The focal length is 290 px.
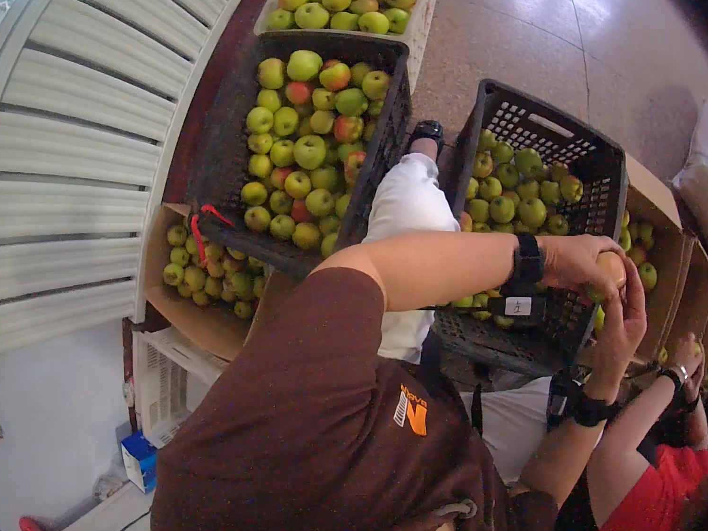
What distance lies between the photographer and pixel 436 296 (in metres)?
0.27

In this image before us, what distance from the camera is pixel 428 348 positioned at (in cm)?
42.4

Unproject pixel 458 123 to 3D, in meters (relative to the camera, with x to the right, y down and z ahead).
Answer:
(0.298, -0.395, 0.705)

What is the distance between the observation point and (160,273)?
724 mm

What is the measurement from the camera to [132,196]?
0.62 m

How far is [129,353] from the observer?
0.75 m

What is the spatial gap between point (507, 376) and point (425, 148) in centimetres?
54.5

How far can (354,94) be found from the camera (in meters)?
0.52

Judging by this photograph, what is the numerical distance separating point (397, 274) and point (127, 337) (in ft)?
3.15

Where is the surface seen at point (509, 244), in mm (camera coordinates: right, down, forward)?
(157, -22, 261)

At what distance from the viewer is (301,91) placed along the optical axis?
1.813 ft

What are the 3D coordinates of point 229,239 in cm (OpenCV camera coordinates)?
(-33.0, -7.0, 72.1)

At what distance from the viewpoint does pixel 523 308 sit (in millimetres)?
274

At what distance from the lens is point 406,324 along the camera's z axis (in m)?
0.37
